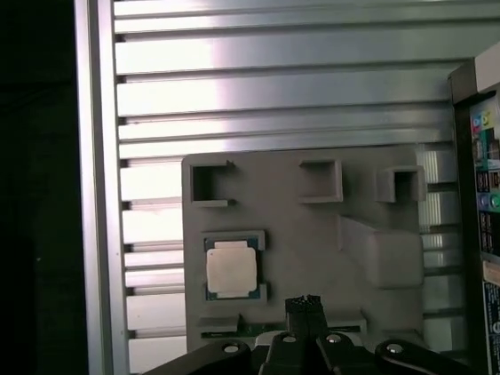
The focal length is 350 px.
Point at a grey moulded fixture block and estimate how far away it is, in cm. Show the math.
Pixel: (401, 190)
Endpoints: (375, 183), (425, 183)
Size in the image = 425 - 375 = 50 px
Actual size ≈ 4.3 cm
Distance = focal length * actual size / size in the image = 350 * 4.3 / 50 = 30.1 cm
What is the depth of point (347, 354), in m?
0.103
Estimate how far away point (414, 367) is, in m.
0.097
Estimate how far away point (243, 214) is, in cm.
32.4
